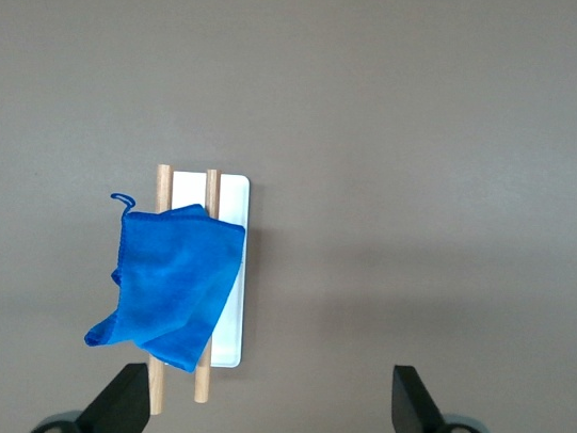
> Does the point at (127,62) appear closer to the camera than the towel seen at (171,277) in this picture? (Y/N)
N.
